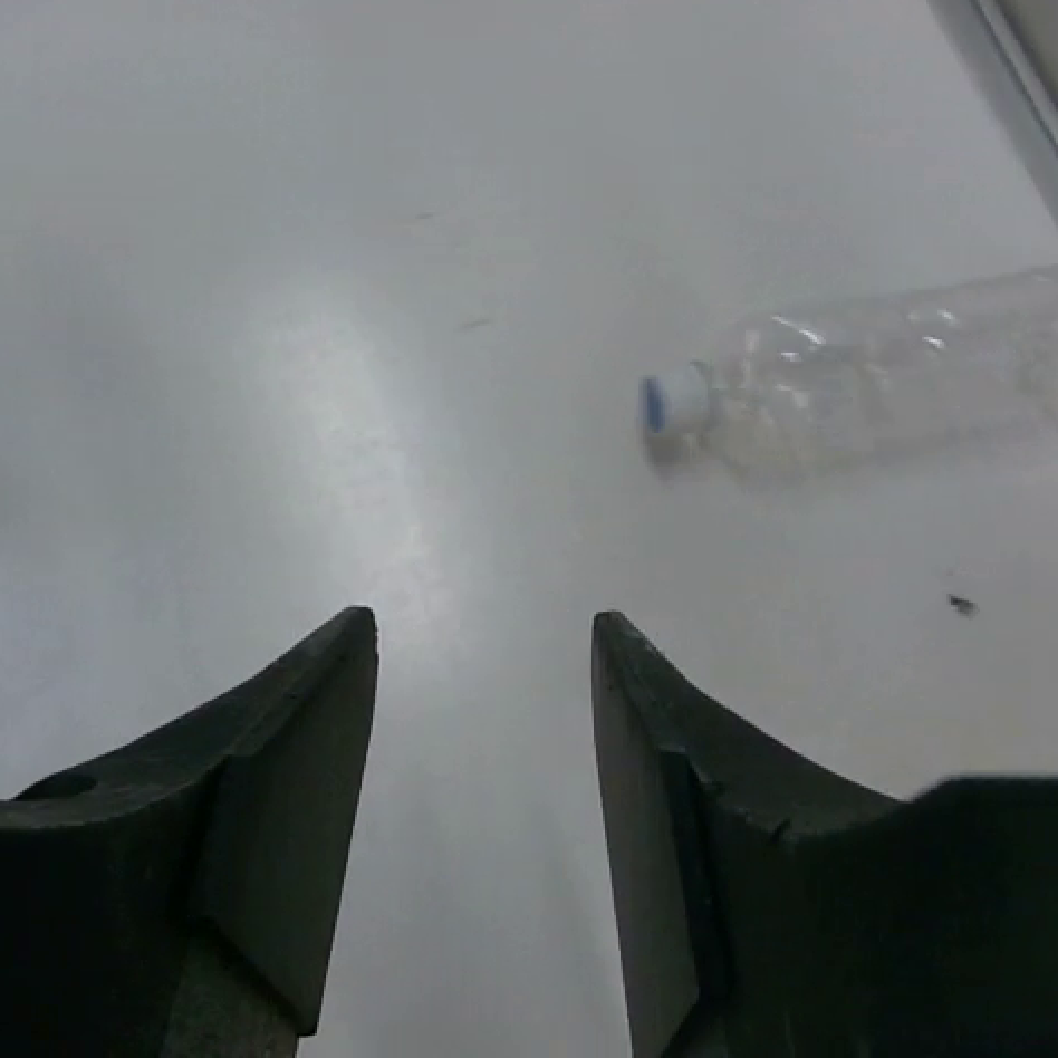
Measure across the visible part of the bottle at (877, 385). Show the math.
Physical size ≈ 8.3 cm
Edges: (863, 300), (890, 456)
Size in pixels = √((890 − 863)² + (456 − 300)²) = 158 px
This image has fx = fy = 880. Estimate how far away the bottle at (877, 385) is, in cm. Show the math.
Distance = focal length × physical size ÷ size in pixels = 880 × 8.3 ÷ 158 = 46.2 cm
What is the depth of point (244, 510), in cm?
39.3
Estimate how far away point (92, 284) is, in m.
0.416
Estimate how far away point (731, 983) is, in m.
0.062
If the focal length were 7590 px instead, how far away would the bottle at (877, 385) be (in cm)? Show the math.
Distance = focal length × physical size ÷ size in pixels = 7590 × 8.3 ÷ 158 = 398.7 cm
